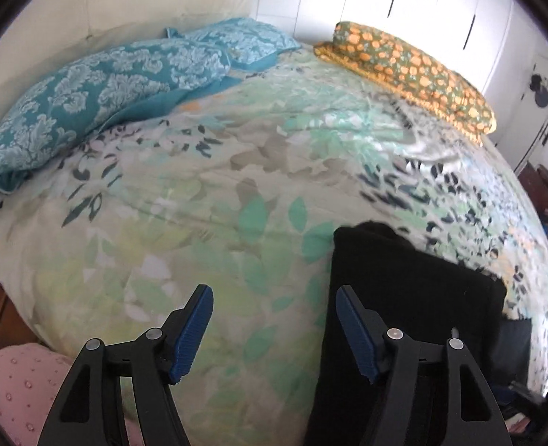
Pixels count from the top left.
If you stretched a string from point (461, 156) straight to point (210, 252), how long would it be (centimetres)? Leave out the unit. 79.9
In this image, which is closer: point (389, 166) or point (210, 252)? point (210, 252)
Can you tell how far point (400, 90) is from the camera (centimetres)? Leave out the unit. 81.3
